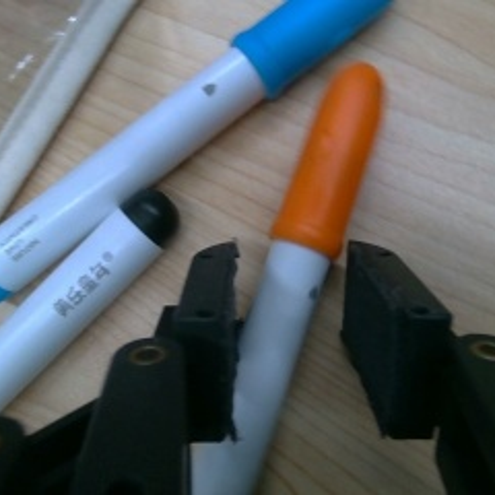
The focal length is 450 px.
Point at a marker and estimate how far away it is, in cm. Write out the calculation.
Pixel: (322, 194)
Edges: (265, 273), (317, 292)
Size in pixels = √((317 - 265)² + (292 - 273)²) = 55 px
Physical size ≈ 1.3 cm
Distance from the camera = focal length × physical size / size in pixels = 450 × 1.3 / 55 = 10.6 cm
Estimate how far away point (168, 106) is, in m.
0.11
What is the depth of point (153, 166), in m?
0.11
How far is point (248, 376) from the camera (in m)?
0.10
